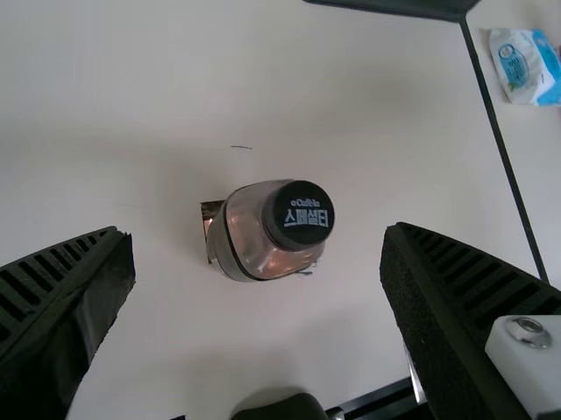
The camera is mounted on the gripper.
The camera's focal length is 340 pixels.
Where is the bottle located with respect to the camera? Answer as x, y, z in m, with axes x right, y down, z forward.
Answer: (-0.006, 0.014, 0.191)
